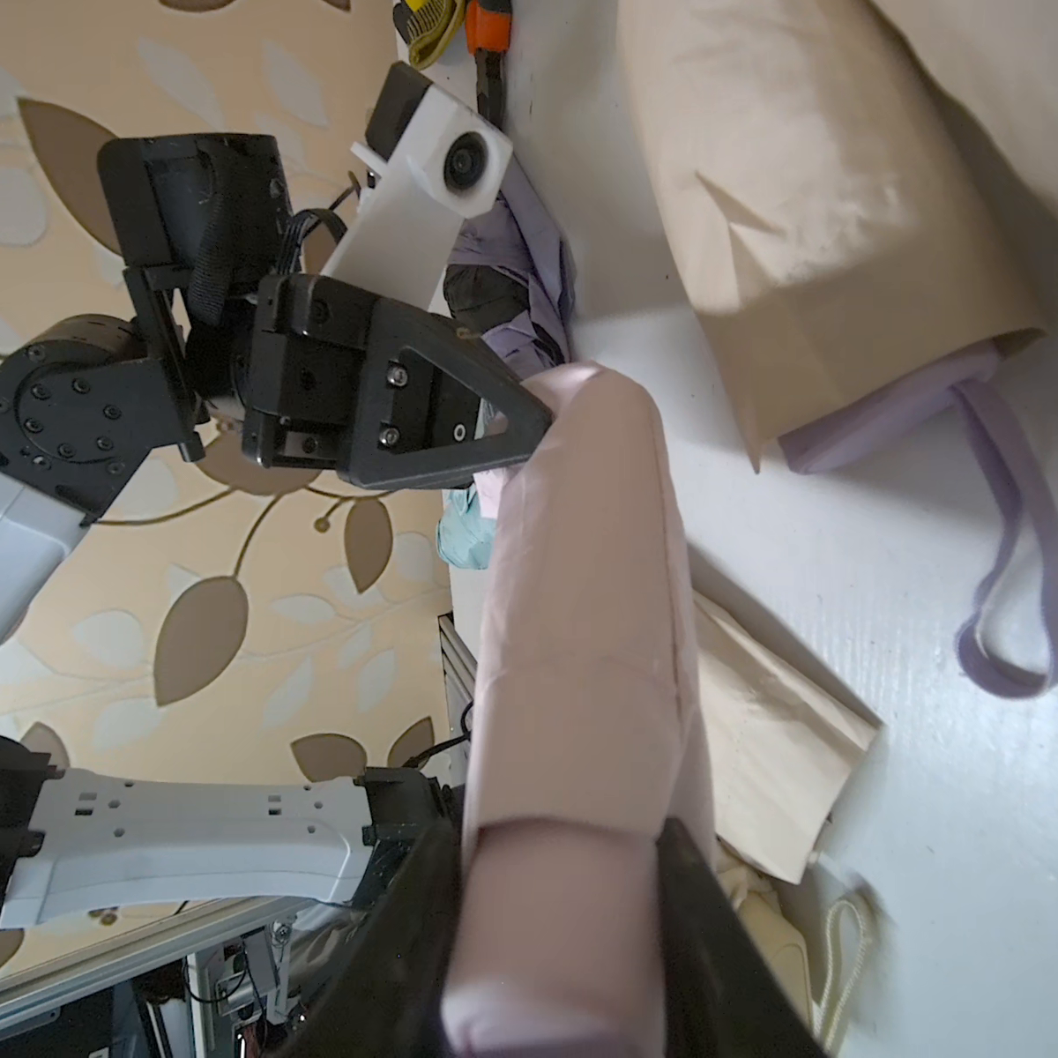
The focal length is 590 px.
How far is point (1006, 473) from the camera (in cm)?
13.3
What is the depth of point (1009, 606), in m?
0.141
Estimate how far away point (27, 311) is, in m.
0.571
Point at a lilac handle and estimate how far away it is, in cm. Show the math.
Pixel: (1007, 460)
Endpoints: (1010, 410), (1014, 698)
Size in pixels = sqrt((1014 - 1010)^2 + (698 - 410)^2) = 288 px
Real size ≈ 6.5 cm
Depth = focal length * real size / size in pixels = 590 * 6.5 / 288 = 13.3 cm
